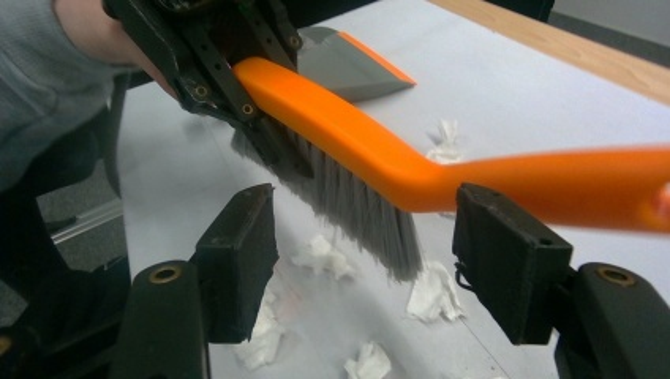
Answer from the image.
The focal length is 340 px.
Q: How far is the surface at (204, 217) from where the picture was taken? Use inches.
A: About 12.3 in
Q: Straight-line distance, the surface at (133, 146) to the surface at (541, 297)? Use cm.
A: About 43.3 cm
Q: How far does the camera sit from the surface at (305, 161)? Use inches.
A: About 7.2 in
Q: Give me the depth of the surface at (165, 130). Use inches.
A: About 16.1 in
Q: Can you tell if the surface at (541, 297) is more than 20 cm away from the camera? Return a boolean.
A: False
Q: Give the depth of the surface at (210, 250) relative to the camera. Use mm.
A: About 70 mm
